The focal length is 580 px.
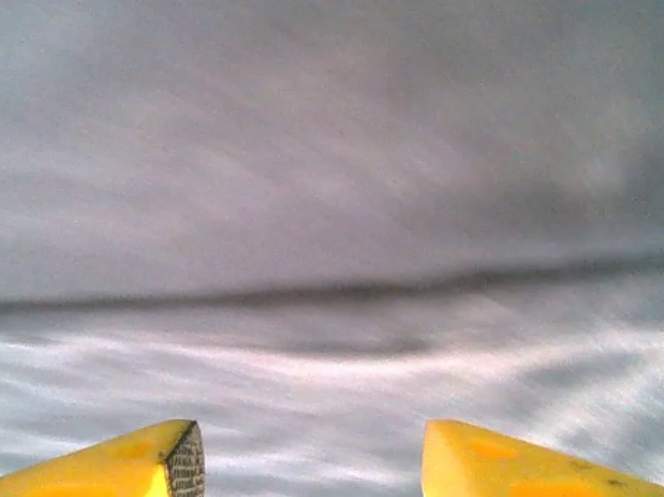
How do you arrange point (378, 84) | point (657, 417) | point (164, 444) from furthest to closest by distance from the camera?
point (657, 417)
point (378, 84)
point (164, 444)

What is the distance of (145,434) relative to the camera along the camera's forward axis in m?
0.084

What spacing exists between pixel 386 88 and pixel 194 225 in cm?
5.7

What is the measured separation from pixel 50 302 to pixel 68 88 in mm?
71

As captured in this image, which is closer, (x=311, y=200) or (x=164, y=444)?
(x=164, y=444)

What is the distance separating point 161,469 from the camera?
0.074 m

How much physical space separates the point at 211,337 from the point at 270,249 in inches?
1.49

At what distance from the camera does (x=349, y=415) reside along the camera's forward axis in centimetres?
16.3

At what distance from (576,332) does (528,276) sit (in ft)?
0.060

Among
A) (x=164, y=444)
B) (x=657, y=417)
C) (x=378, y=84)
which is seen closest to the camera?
(x=164, y=444)

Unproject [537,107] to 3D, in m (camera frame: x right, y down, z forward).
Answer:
(0.036, -0.025, 0.102)

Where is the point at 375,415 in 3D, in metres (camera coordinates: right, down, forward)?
(0.012, 0.046, 0.160)

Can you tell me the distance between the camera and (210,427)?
183 millimetres

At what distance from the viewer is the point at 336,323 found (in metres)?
0.144

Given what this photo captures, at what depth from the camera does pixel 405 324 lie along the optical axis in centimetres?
13.9

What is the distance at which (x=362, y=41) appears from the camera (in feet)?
0.334

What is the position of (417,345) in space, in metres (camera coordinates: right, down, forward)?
(0.020, 0.023, 0.142)

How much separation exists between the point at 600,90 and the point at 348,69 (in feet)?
0.142

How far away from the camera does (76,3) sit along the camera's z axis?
0.109 m

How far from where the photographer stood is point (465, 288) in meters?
0.128

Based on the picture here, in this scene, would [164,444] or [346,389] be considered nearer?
[164,444]

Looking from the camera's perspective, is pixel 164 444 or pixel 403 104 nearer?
pixel 164 444

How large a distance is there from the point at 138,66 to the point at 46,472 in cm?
7.8
